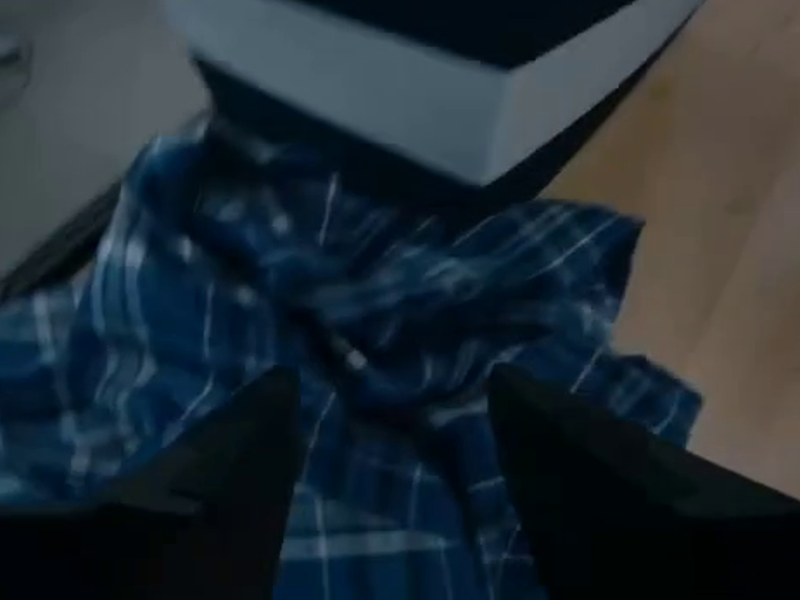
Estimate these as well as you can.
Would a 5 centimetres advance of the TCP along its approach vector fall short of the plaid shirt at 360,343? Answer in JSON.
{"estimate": true}
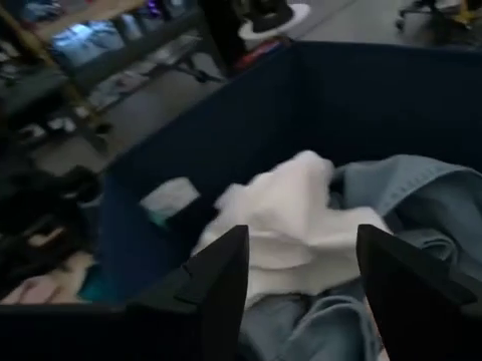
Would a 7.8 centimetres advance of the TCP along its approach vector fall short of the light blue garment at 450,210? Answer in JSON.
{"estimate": true}
